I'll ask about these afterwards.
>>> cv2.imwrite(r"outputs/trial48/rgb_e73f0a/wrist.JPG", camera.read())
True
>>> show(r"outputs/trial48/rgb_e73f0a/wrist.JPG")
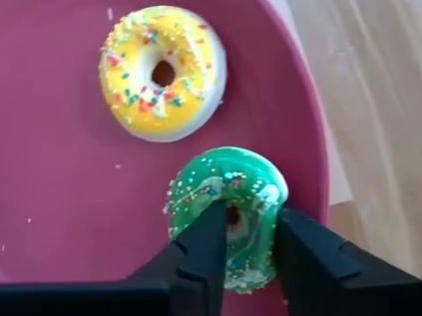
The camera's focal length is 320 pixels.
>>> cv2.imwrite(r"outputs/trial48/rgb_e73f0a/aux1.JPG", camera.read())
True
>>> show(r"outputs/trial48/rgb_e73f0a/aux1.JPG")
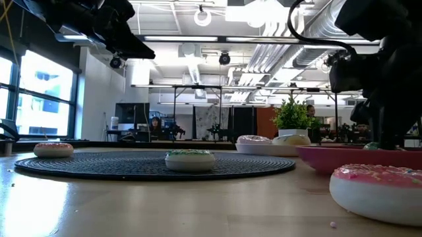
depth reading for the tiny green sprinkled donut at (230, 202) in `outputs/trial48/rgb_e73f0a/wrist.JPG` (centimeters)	9.9
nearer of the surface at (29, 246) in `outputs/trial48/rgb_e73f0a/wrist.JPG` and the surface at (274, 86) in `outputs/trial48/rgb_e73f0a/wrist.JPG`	surface at (274, 86) in `outputs/trial48/rgb_e73f0a/wrist.JPG`
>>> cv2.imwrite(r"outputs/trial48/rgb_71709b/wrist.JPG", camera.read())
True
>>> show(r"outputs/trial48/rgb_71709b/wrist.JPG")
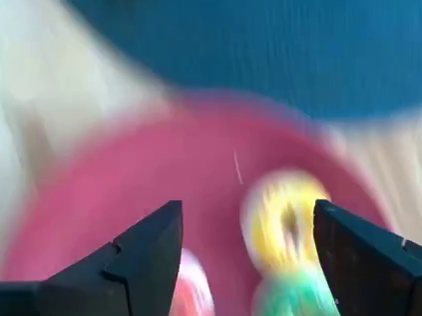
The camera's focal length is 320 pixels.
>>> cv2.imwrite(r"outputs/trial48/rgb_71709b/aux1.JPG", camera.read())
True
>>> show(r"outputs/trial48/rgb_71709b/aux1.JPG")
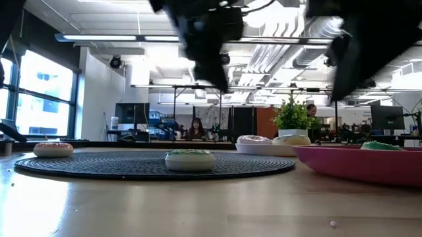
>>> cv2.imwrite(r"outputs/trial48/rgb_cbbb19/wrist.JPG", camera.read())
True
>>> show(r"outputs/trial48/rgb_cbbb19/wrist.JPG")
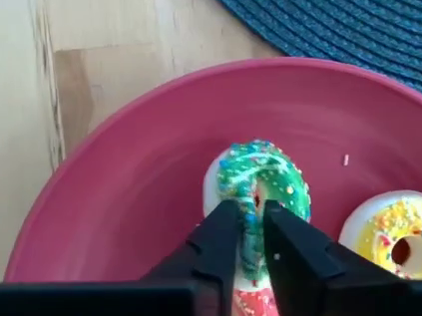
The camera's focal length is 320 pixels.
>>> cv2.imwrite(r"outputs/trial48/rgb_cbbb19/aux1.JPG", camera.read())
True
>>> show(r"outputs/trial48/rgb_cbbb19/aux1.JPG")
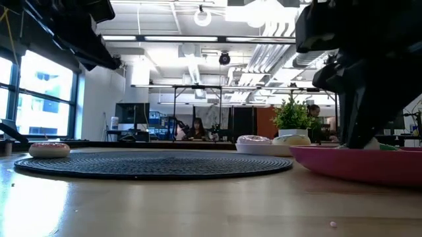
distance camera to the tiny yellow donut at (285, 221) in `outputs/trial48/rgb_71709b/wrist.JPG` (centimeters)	15.7
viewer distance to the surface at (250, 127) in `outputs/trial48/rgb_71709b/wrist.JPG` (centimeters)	17.2
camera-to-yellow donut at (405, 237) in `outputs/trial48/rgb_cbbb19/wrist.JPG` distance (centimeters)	11.6
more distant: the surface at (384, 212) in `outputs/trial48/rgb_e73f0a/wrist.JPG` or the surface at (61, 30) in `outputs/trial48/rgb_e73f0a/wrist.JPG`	surface at (61, 30) in `outputs/trial48/rgb_e73f0a/wrist.JPG`
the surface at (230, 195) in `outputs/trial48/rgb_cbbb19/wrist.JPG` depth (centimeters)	10.7
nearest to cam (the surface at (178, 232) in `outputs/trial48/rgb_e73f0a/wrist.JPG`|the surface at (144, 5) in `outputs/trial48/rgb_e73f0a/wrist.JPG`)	surface at (178, 232) in `outputs/trial48/rgb_e73f0a/wrist.JPG`
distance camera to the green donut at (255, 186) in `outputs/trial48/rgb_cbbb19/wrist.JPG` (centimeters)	10.9
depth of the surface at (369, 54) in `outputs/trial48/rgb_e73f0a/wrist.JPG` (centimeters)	11.0
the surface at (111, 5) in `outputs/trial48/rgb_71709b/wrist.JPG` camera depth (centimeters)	18.4
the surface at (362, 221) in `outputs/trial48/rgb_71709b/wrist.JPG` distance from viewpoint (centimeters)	8.5
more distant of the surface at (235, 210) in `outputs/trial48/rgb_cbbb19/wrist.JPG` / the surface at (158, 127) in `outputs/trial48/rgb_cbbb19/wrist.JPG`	surface at (158, 127) in `outputs/trial48/rgb_cbbb19/wrist.JPG`
